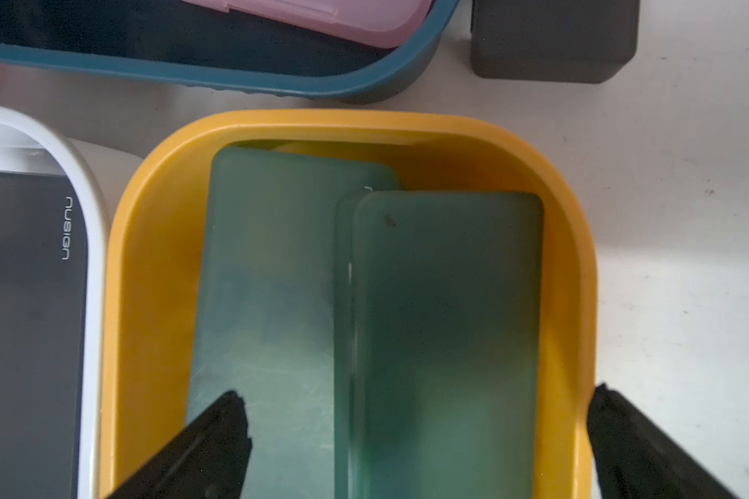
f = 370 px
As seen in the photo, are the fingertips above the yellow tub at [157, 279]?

no

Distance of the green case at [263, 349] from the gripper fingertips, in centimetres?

6.4 cm

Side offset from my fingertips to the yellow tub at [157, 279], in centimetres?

left: 9.7 cm

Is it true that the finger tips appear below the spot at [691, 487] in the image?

no

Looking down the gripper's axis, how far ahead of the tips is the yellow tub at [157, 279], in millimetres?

46 mm

